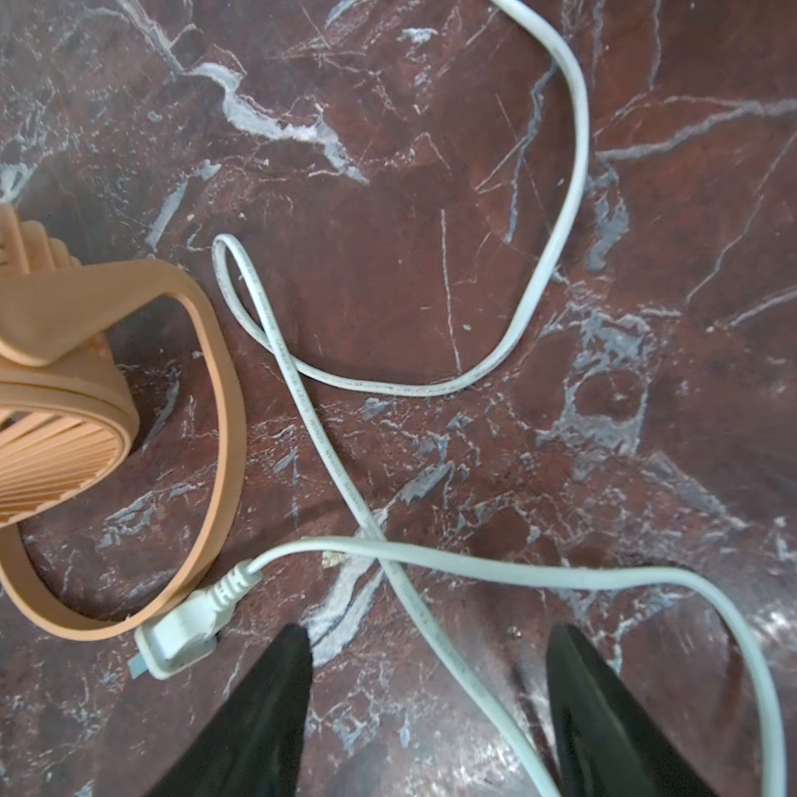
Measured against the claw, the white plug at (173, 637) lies left.
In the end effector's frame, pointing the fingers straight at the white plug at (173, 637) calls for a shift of 0.089 m to the left and 0.053 m down.
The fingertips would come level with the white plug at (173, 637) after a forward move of 0.041 m.
